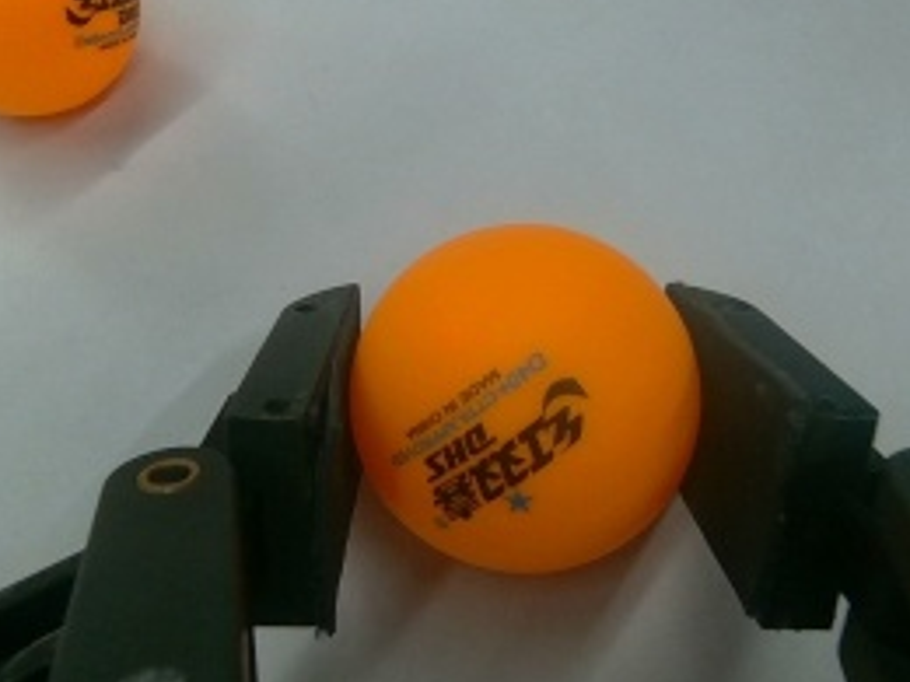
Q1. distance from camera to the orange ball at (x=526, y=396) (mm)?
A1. 62

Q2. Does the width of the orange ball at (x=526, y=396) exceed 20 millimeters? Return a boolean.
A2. true

